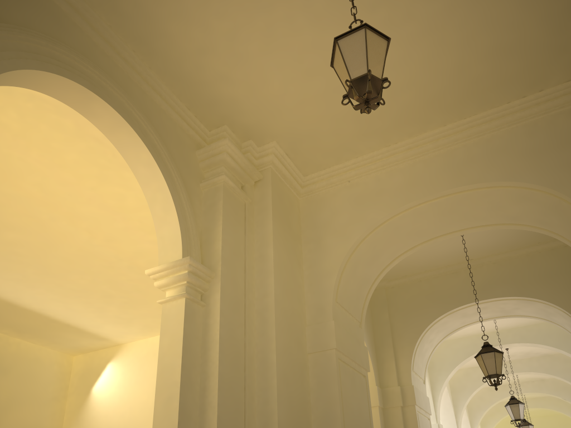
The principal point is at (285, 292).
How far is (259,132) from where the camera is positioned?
286 inches

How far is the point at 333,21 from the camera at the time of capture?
5.68m

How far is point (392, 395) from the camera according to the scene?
35.4ft

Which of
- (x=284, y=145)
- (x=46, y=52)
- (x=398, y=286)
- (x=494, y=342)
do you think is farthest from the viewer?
(x=494, y=342)

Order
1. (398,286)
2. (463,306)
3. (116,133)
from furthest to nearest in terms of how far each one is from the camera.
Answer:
(398,286) > (463,306) > (116,133)

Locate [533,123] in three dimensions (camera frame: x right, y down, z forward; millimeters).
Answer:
(3464, -2355, 6825)

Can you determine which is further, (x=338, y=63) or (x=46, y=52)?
(x=46, y=52)

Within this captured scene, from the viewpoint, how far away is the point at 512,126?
6951 mm

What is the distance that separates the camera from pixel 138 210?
909cm

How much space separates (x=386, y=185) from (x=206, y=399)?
4315 mm

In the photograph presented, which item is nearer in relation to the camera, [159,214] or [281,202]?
[159,214]

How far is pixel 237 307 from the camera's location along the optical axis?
6321 mm

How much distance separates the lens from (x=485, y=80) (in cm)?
652

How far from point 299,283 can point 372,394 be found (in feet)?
14.2

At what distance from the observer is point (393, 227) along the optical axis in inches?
304

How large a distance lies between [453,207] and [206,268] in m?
3.96

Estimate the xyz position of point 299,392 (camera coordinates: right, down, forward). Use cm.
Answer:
(18, 136, 660)

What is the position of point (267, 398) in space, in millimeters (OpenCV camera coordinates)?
(-225, 1330, 6071)

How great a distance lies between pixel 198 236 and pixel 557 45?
5105 millimetres

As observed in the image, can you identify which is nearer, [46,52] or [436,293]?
[46,52]

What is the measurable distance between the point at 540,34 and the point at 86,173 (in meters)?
6.85

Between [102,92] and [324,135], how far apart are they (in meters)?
3.26

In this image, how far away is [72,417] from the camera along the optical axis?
50.9 feet
